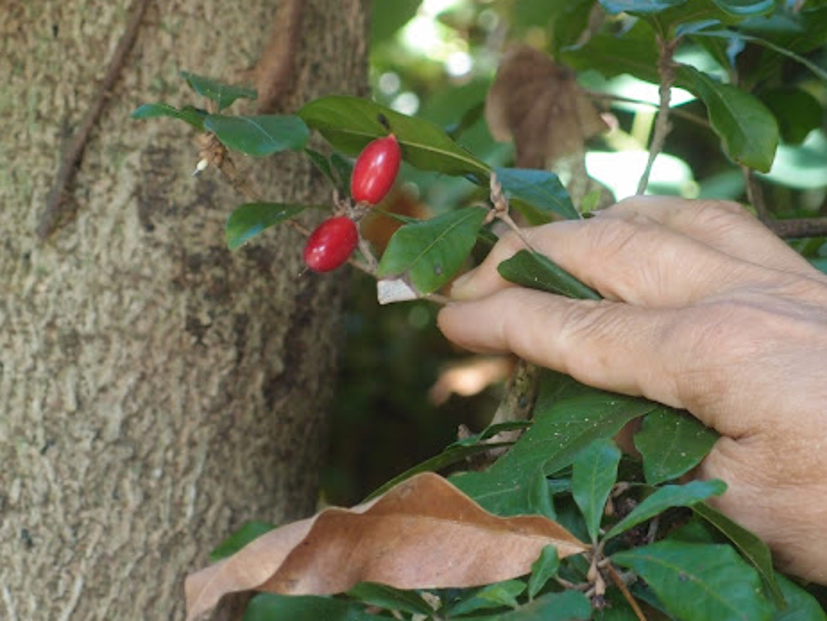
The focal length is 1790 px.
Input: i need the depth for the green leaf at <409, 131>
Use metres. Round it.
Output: 0.54 metres
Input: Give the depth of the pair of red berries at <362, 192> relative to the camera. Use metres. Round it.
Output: 0.53 metres
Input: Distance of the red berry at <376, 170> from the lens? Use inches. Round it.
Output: 21 inches
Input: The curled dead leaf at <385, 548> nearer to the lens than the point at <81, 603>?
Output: yes
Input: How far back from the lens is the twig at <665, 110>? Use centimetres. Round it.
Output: 60 centimetres
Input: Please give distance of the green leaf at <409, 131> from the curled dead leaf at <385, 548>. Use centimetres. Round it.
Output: 13 centimetres
